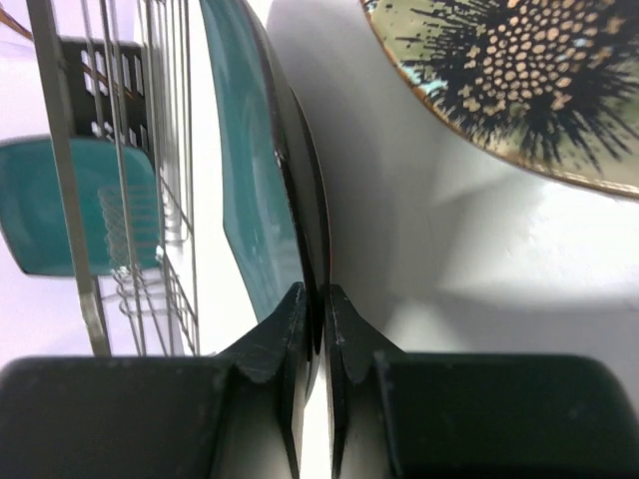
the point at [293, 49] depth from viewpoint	0.202 m.
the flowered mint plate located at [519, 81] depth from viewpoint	0.088 m.
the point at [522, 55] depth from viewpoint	0.090 m.
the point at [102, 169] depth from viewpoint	0.452 m.
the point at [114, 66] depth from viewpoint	0.458 m.
